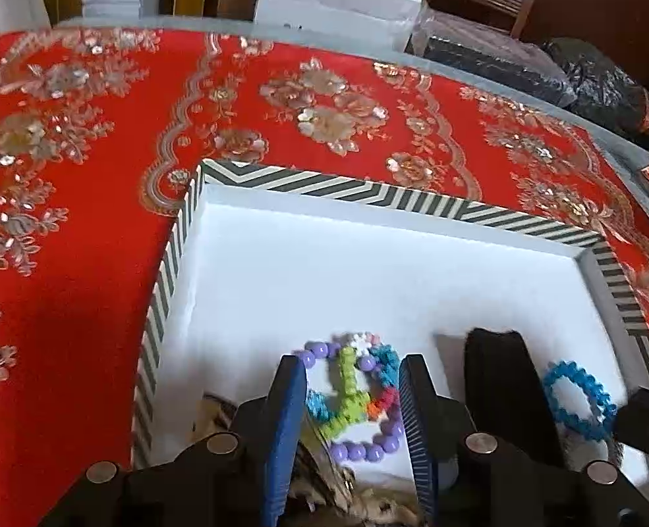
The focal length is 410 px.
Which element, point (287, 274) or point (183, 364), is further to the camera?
point (287, 274)

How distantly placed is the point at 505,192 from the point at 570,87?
0.465 m

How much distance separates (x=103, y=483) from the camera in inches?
2.58

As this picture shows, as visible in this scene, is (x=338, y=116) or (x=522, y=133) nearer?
(x=338, y=116)

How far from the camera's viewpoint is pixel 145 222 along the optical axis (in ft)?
0.803

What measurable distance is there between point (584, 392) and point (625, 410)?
0.125m

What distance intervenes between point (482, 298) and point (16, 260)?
12.23 inches

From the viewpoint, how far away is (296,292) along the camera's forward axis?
0.764 feet

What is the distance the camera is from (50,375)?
0.170 m

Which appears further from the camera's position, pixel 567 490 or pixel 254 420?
pixel 254 420

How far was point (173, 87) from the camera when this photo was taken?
0.348 metres

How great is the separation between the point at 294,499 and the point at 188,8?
108.2cm

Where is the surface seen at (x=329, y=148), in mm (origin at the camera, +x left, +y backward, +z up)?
(-4, -335, 98)

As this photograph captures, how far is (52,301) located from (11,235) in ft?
0.222

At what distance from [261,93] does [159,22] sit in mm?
241

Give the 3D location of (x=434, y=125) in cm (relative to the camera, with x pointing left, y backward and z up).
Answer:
(-11.6, -40.6, 14.8)

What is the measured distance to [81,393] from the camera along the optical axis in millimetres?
170

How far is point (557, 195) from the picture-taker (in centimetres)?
38.9

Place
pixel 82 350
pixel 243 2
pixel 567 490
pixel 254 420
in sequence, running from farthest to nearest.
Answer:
pixel 243 2 → pixel 82 350 → pixel 254 420 → pixel 567 490

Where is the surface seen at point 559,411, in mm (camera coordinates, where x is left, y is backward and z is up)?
(-143, -208, -92)

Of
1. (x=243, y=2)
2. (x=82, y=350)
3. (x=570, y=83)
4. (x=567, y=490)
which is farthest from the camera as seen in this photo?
(x=243, y=2)

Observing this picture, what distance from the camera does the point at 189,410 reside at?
0.178m

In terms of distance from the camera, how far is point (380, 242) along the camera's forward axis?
271 millimetres
